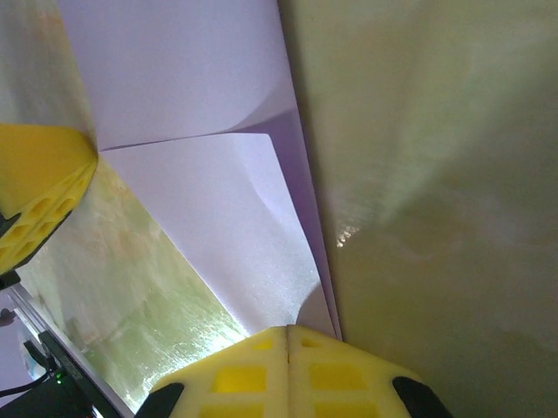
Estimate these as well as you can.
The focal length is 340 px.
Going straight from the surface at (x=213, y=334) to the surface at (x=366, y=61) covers 106 millimetres.
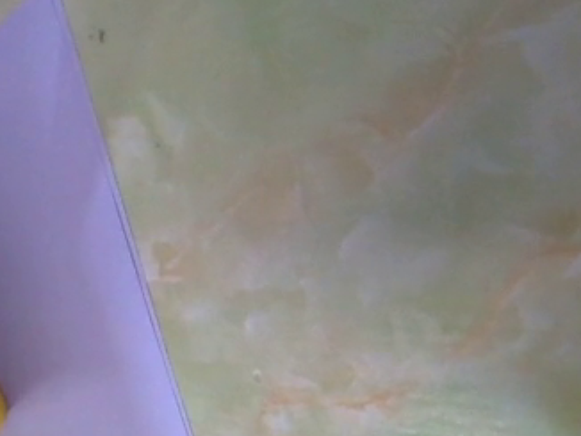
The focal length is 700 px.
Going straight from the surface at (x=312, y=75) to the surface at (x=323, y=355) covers 50 millimetres.
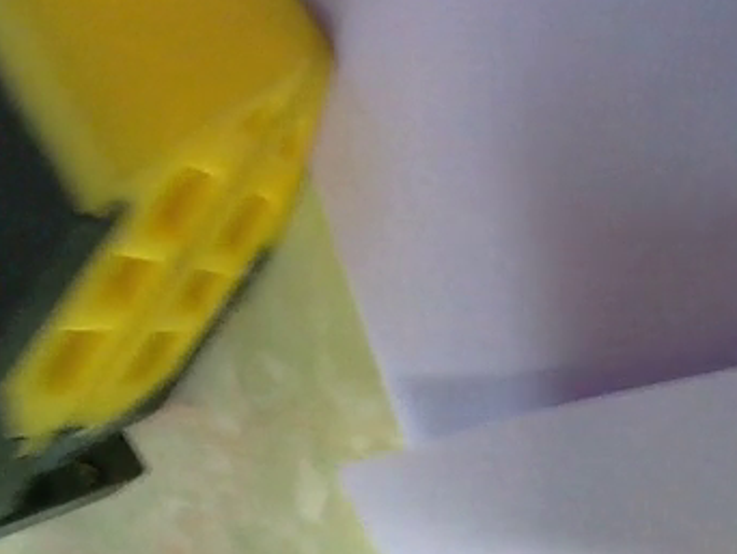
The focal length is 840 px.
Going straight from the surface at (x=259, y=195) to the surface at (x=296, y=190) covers 10 millimetres.
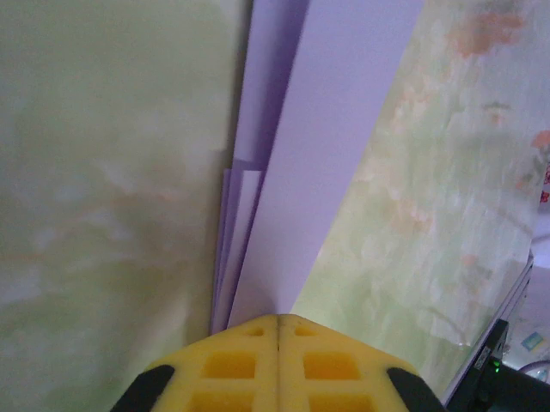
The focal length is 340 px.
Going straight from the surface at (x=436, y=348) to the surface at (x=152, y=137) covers 243 millimetres.
